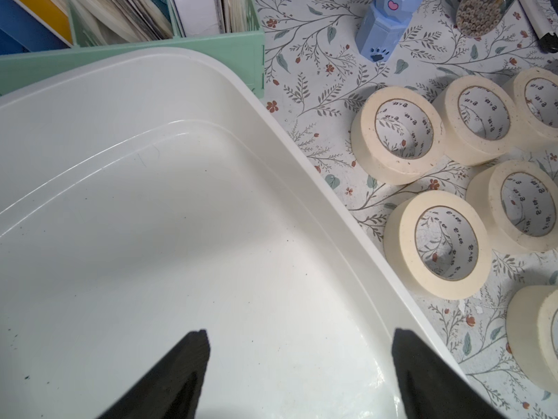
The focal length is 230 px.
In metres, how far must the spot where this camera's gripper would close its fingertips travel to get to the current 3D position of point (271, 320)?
0.17

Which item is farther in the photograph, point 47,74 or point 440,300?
point 440,300

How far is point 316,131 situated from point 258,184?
0.11 meters

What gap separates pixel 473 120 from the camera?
1.117ft

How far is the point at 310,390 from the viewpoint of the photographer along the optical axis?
0.24 metres

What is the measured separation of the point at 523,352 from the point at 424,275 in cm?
15.7

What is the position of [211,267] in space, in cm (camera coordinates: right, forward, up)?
(-7.2, 26.1, -5.8)

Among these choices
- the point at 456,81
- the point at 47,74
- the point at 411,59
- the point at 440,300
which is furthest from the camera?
the point at 411,59

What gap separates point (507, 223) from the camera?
263mm

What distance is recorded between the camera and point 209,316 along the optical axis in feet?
0.82

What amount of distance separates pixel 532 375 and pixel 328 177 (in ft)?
1.05

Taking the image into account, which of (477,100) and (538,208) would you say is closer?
(538,208)

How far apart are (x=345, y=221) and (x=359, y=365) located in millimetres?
160

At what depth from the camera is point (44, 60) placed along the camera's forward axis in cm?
21.3

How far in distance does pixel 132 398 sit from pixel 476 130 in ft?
1.52

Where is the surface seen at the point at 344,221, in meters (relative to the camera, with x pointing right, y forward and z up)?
(0.055, 0.193, -0.009)

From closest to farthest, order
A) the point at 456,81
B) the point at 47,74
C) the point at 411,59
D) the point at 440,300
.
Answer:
1. the point at 47,74
2. the point at 440,300
3. the point at 456,81
4. the point at 411,59

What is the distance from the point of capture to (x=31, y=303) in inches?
9.58

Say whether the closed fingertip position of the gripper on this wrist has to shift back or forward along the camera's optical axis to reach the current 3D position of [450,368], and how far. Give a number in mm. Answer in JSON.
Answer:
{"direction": "back", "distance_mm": 27}

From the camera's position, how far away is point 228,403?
232 mm

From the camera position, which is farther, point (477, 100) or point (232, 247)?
point (477, 100)

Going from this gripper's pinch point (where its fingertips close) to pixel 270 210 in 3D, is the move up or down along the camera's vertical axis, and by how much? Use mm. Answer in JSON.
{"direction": "up", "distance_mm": 49}

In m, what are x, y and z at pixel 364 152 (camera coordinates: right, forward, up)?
(0.107, 0.286, 0.067)

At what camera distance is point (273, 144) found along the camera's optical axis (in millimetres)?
219

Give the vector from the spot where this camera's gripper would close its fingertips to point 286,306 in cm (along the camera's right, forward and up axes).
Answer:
(0.1, 16.1, -4.8)

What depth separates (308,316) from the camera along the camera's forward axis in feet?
0.84

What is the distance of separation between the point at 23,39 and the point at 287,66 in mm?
264
